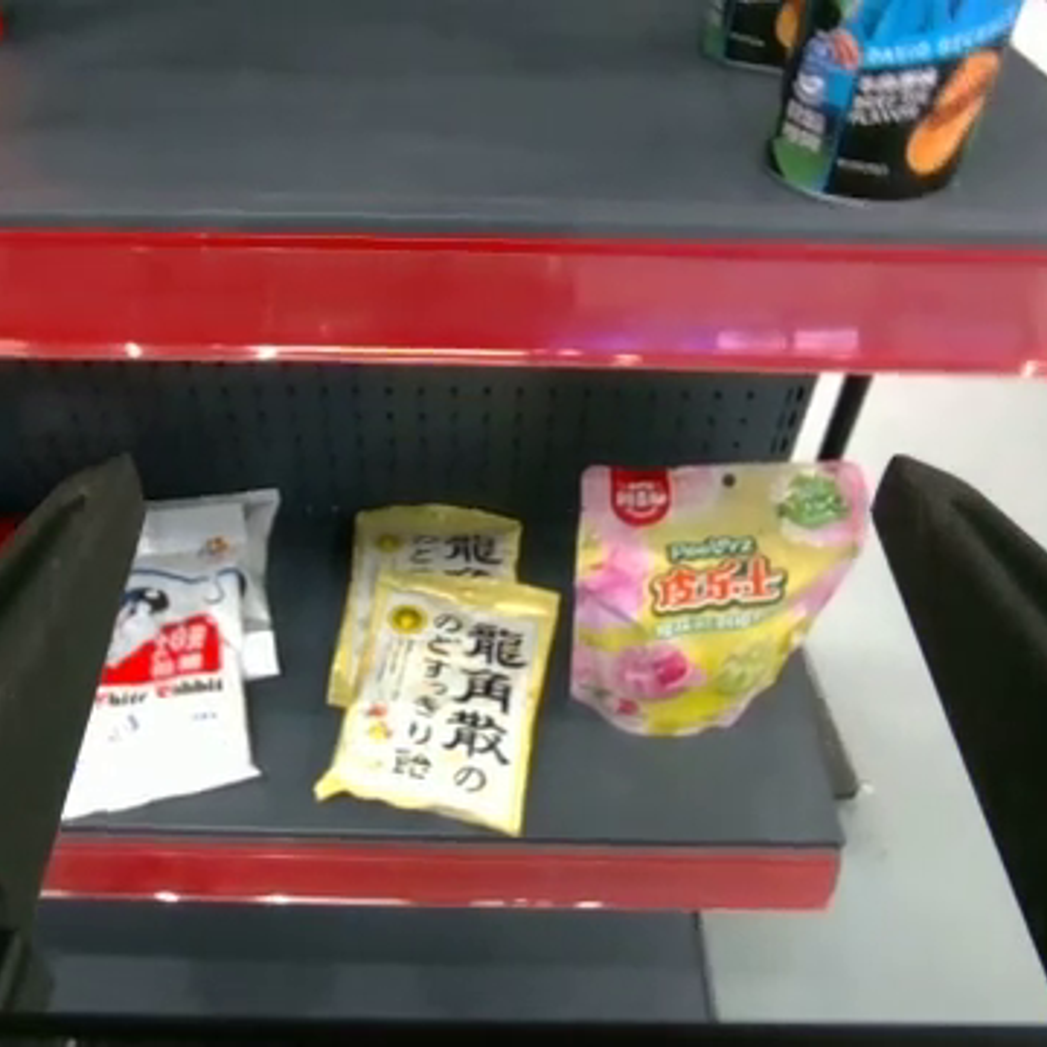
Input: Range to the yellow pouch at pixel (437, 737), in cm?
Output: I'd estimate 63.0cm.
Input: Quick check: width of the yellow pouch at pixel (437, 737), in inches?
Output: My estimate is 4.7in.
